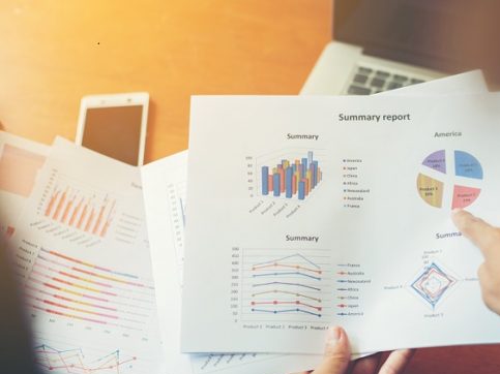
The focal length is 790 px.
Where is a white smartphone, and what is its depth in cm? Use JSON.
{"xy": [115, 125], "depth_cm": 77.3}
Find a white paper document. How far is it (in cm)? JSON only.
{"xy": [358, 216], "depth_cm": 65.6}
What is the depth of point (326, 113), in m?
0.669
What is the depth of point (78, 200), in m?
0.734
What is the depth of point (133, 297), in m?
0.714
